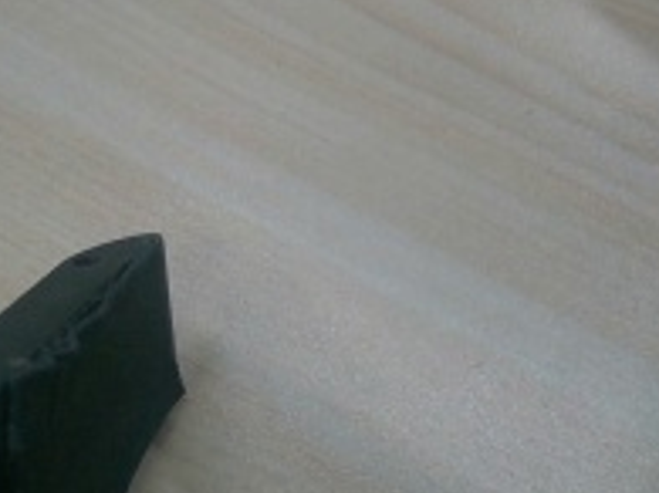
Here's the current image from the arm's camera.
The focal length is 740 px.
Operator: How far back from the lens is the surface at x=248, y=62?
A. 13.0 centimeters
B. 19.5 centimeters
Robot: A. 13.0 centimeters
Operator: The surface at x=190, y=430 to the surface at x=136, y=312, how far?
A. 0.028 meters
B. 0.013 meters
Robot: A. 0.028 meters
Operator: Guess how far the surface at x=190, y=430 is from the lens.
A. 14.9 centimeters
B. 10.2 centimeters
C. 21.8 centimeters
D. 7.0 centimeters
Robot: B. 10.2 centimeters
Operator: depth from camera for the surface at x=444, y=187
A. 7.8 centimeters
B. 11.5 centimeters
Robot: B. 11.5 centimeters
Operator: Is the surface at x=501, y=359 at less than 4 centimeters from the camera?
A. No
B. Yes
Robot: A. No
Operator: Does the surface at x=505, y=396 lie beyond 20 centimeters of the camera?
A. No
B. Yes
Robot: A. No
